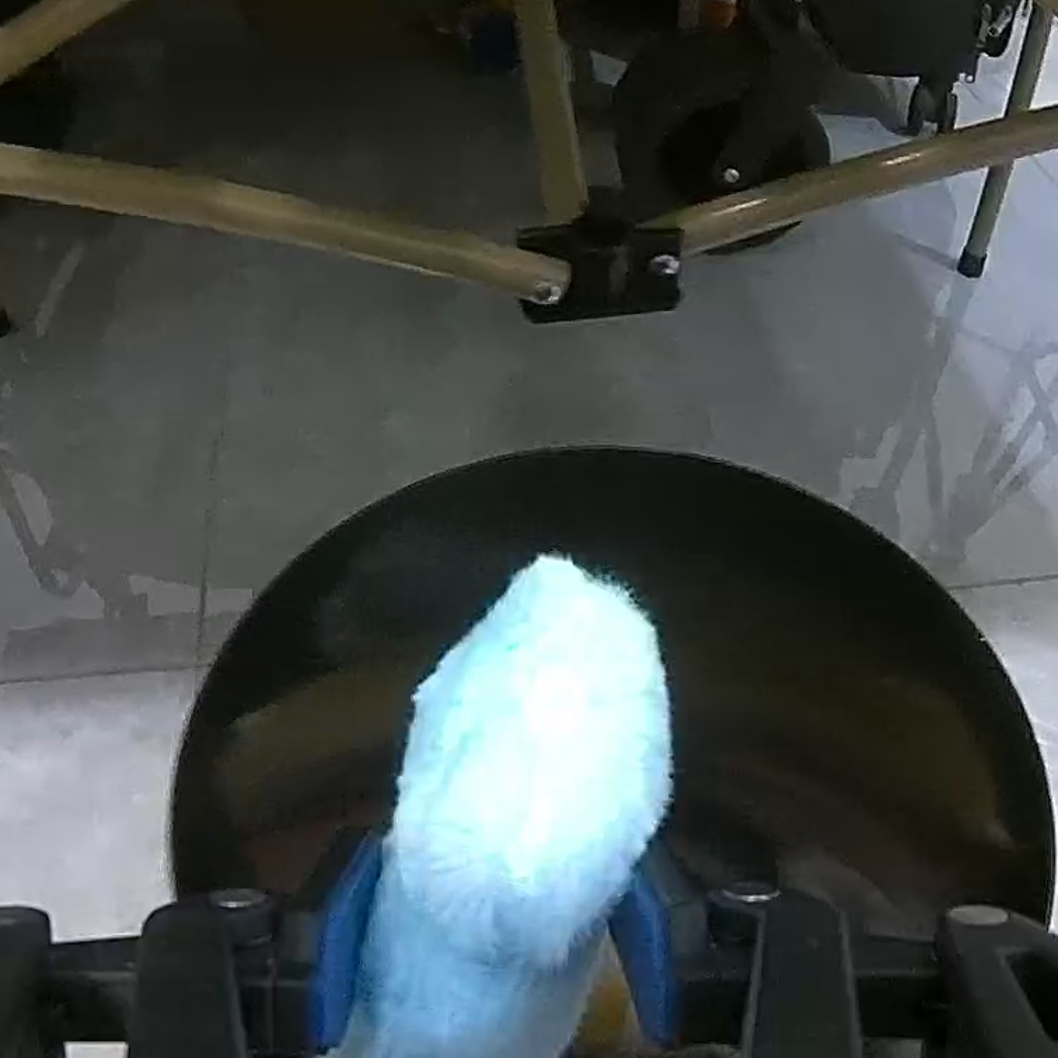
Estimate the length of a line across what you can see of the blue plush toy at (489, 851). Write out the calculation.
Actual size ≈ 2.9 cm
Endpoints: (391, 827), (626, 886)
Apparent size = √((626 − 391)² + (886 − 827)²) = 242 px
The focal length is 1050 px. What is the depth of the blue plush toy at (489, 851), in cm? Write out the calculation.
Depth = focal length × actual size ÷ apparent size = 1050 × 2.9 ÷ 242 = 12.6 cm
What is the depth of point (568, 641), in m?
0.135
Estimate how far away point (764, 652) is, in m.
0.338
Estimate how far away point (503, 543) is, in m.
0.320
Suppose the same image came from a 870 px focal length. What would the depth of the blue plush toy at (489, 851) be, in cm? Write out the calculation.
Depth = focal length × actual size ÷ apparent size = 870 × 2.9 ÷ 242 = 10.4 cm
